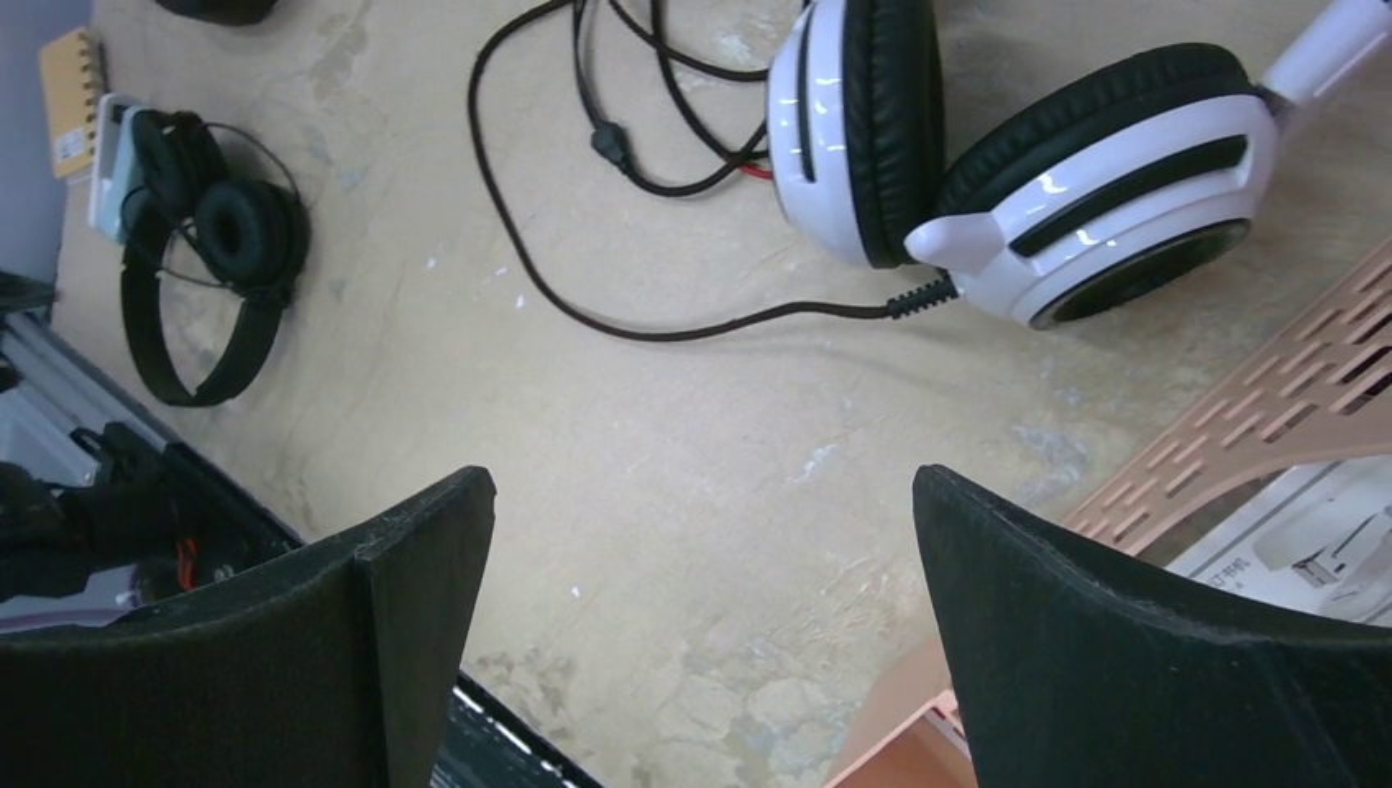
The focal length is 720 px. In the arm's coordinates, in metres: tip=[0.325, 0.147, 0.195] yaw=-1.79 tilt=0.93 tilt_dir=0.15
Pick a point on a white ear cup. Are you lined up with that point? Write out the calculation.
White ear cup: at (805, 73)
Going straight down, the gripper lands at: (887, 418)
Gap right in the picture ≈ -0.006 m
Gap up in the picture ≈ 0.116 m
Picture right, in the arm's axes = (cos(yaw), sin(yaw)) = (cos(-1.79), sin(-1.79)) = (-0.217, -0.976)
Picture up, in the arm's axes = (-sin(yaw), cos(yaw)) = (0.976, -0.217)
Move = gap right × picture right + gap up × picture up = -0.006 × (-0.217, -0.976) + 0.116 × (0.976, -0.217) = (0.115, -0.019) m
Target = tip + move = (0.325, 0.147) + (0.115, -0.019) = (0.440, 0.128) m
Length of the move = √(0.115² + (-0.019)²) = 0.117 m
Lined up (within 0.02 m)? 0.117 ≥ 0.02, so no
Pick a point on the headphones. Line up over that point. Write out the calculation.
Headphones: at (1103, 192)
Going straight down, the gripper lands at: (887, 418)
Gap right in the picture ≈ 0.079 m
Gap up in the picture ≈ 0.070 m
Picture right, in the arm's axes = (cos(yaw), sin(yaw)) = (cos(-1.79), sin(-1.79)) = (-0.217, -0.976)
Picture up, in the arm's axes = (-sin(yaw), cos(yaw)) = (0.976, -0.217)
Move = gap right × picture right + gap up × picture up = 0.079 × (-0.217, -0.976) + 0.070 × (0.976, -0.217) = (0.051, -0.092) m
Target = tip + move = (0.325, 0.147) + (0.051, -0.092) = (0.376, 0.055) m
Length of the move = √(0.051² + (-0.092)²) = 0.105 m
Lined up before the move (within 0.02 m)? 0.105 ≥ 0.02, so no
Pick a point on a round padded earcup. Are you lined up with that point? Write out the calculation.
Round padded earcup: at (1167, 77)
Going straight down, the gripper lands at: (887, 418)
Gap right in the picture ≈ 0.094 m
Gap up in the picture ≈ 0.100 m
Picture right, in the arm's axes = (cos(yaw), sin(yaw)) = (cos(-1.79), sin(-1.79)) = (-0.217, -0.976)
Picture up, in the arm's axes = (-sin(yaw), cos(yaw)) = (0.976, -0.217)
Move = gap right × picture right + gap up × picture up = 0.094 × (-0.217, -0.976) + 0.100 × (0.976, -0.217) = (0.077, -0.113) m
Target = tip + move = (0.325, 0.147) + (0.077, -0.113) = (0.402, 0.034) m
Length of the move = √(0.077² + (-0.113)²) = 0.137 m
Lined up (within 0.02 m)? 0.137 ≥ 0.02, so no
